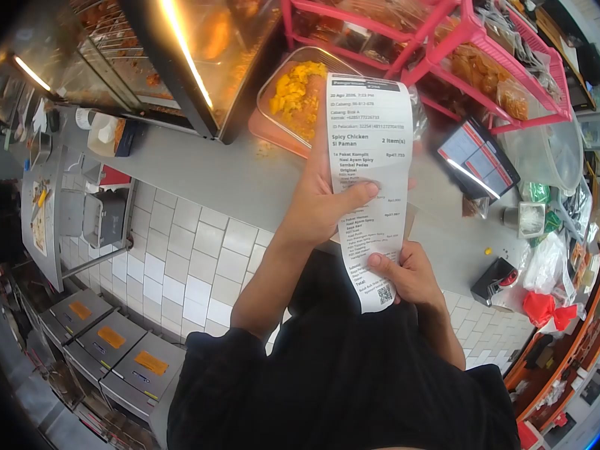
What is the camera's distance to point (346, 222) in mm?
255

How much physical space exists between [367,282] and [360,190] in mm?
122

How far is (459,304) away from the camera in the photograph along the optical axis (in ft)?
5.186

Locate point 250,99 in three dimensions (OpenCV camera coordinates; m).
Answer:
(-0.112, -0.268, 0.439)

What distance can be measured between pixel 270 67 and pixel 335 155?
0.405 m

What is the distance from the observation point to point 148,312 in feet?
5.143

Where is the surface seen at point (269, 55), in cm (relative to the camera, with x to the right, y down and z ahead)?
(-7.8, -39.5, 43.1)

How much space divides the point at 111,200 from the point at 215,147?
1182mm

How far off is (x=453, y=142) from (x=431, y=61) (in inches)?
9.50

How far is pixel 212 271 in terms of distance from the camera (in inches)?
59.66

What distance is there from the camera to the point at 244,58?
14.42 inches

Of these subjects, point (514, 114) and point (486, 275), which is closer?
point (514, 114)

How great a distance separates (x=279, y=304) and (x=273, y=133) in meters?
0.387

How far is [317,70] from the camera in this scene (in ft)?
1.490

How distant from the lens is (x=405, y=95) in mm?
173

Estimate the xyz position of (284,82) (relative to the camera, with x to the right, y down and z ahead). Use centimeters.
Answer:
(-4.2, -32.6, 45.8)

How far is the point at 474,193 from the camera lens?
498 mm

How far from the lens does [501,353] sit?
173.2cm

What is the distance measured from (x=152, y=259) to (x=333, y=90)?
1.813 metres
